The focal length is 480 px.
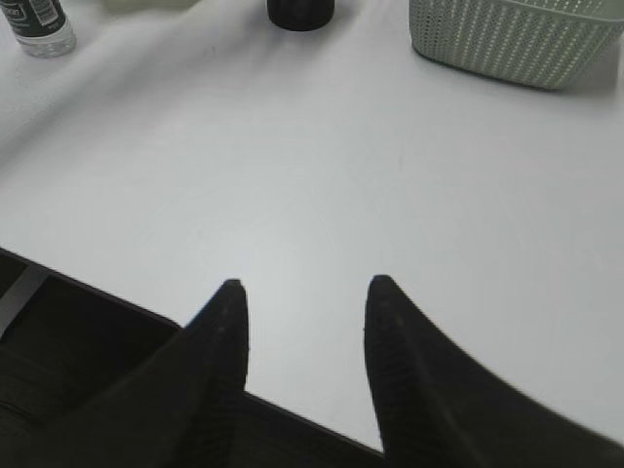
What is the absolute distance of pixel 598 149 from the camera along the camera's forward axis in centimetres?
41.6

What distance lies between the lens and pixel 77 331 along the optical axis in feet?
3.288

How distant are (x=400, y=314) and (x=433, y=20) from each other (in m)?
0.409

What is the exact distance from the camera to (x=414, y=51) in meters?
0.490

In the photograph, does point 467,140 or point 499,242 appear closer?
point 499,242

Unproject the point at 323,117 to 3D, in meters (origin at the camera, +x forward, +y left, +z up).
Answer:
(0.437, -0.008, 0.090)

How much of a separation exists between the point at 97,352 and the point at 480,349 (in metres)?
0.879

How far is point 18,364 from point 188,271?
0.839 metres

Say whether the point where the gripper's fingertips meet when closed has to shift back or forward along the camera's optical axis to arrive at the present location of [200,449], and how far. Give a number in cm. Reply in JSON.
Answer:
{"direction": "back", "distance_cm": 5.1}

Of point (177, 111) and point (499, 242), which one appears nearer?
point (499, 242)

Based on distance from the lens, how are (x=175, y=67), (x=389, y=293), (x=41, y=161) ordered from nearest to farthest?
(x=389, y=293), (x=41, y=161), (x=175, y=67)

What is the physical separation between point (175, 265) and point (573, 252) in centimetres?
29.5

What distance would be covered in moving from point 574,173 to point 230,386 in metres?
0.390

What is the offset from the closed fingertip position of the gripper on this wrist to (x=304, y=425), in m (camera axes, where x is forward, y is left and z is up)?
(0.180, 0.005, -0.106)

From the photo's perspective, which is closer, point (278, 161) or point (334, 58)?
point (278, 161)

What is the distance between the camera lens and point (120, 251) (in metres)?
0.360

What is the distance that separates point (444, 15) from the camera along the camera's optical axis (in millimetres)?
431

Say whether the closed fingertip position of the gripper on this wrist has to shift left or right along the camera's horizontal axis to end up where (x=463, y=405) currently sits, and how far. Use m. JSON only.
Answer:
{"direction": "right", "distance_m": 0.023}

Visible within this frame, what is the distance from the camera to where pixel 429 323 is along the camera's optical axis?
9.5 centimetres

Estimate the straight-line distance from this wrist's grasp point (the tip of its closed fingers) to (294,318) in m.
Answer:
0.215

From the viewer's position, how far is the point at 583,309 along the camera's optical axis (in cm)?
33.5

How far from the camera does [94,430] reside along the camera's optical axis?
6.1 centimetres

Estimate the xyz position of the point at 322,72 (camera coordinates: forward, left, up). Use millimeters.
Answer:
(472, -8, 141)

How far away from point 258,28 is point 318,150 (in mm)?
181

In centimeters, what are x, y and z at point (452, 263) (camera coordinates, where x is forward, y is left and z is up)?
(35.4, -10.2, -3.5)

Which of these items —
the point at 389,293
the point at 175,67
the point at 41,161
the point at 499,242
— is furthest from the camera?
the point at 175,67

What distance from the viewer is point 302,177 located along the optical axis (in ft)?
1.305
